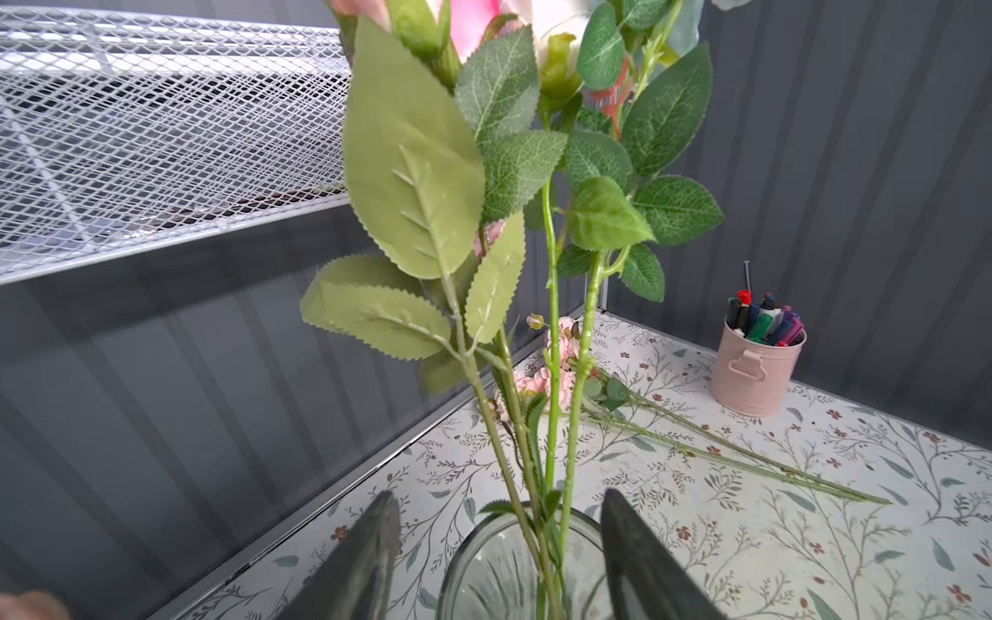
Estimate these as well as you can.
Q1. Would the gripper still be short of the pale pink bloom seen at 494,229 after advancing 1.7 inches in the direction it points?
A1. Yes

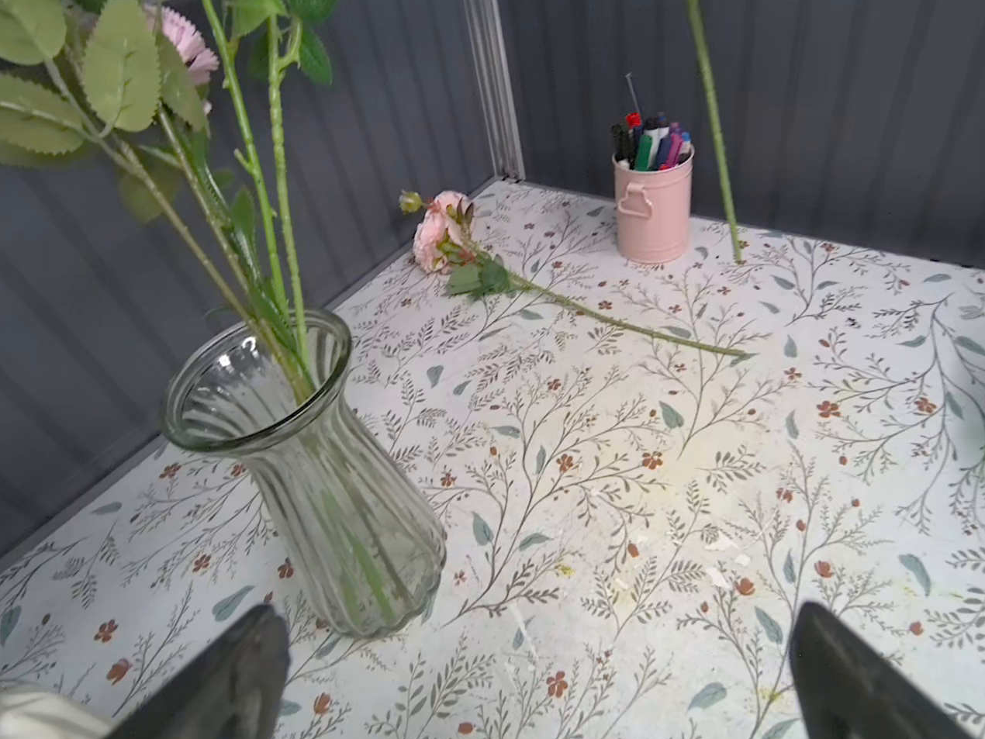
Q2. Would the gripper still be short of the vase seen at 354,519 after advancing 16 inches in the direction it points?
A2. No

